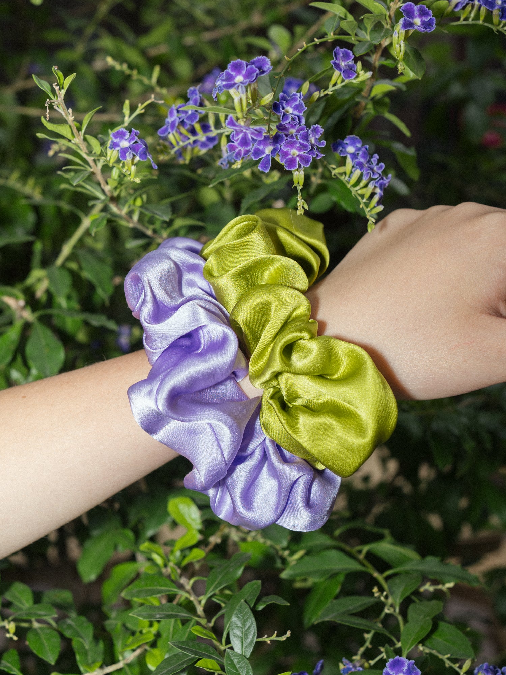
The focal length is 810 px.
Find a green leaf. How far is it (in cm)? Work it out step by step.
Location: (436, 570)
Endpoints: (385, 571), (477, 577)
Size in pixels = sqrt((477 - 385)^2 + (577 - 571)^2) = 92 px
Real size: about 4.3 cm
Distance from the camera = focal length * real size / size in pixels = 810 * 4.3 / 92 = 37.9 cm
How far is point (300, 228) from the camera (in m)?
0.35
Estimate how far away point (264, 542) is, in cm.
40.1
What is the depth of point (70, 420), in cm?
31.7
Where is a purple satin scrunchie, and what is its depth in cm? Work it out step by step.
Location: (214, 399)
Endpoints: (141, 259), (290, 528)
Size in pixels = sqrt((290 - 141)^2 + (528 - 259)^2) = 308 px
Real size: about 12.0 cm
Distance from the camera = focal length * real size / size in pixels = 810 * 12.0 / 308 = 31.6 cm
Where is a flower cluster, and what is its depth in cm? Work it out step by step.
Location: (187, 126)
Endpoints: (182, 158), (188, 89)
Size in pixels = sqrt((188 - 182)^2 + (158 - 89)^2) = 69 px
Real size: about 3.0 cm
Distance from the camera = focal length * real size / size in pixels = 810 * 3.0 / 69 = 35.2 cm
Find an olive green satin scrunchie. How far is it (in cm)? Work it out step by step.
Location: (289, 347)
Endpoints: (239, 217), (354, 470)
Size in pixels = sqrt((354 - 239)^2 + (470 - 217)^2) = 278 px
Real size: about 10.8 cm
Distance from the camera = focal length * real size / size in pixels = 810 * 10.8 / 278 = 31.5 cm
